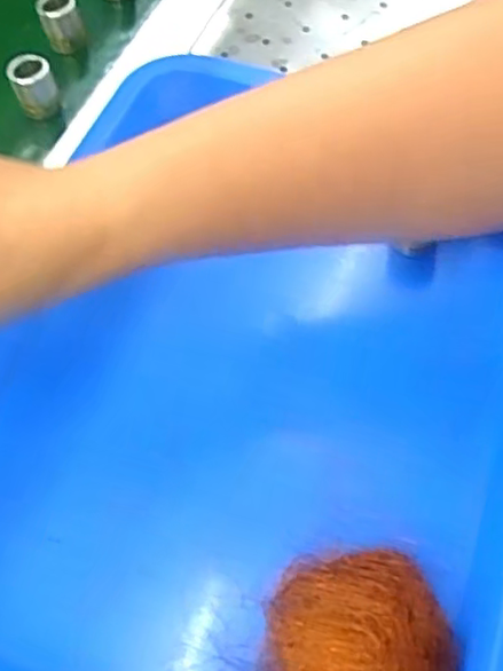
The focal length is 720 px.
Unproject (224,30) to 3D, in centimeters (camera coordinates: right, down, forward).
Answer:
(-1.8, -19.5, 45.0)

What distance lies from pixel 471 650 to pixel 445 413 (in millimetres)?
104

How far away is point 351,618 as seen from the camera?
0.804 feet

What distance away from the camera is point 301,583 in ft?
0.847

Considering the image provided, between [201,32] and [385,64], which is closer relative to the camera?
[385,64]

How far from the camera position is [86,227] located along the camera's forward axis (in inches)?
9.37

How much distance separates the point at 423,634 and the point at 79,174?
198mm

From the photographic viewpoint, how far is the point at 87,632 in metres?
0.293

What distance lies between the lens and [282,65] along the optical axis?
0.430 metres

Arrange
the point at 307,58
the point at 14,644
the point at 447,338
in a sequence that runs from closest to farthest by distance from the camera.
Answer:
the point at 14,644 < the point at 447,338 < the point at 307,58

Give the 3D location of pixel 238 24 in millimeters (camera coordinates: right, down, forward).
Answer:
(-8, -199, 452)

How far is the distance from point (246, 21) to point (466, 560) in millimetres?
344

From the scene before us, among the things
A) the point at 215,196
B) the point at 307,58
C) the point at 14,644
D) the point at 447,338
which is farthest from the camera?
the point at 307,58

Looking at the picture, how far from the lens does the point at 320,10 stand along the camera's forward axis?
453mm

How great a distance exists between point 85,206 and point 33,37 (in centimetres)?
29.3

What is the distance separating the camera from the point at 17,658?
27.7cm

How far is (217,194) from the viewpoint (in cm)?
23.7

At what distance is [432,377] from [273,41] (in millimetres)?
236

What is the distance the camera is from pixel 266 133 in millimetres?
238

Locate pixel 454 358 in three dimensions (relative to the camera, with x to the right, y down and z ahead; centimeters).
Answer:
(9.9, 1.1, 34.9)

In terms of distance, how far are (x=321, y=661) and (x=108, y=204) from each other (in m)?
0.166

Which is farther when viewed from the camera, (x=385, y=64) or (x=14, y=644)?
(x=14, y=644)

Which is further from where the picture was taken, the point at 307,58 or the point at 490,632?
the point at 307,58
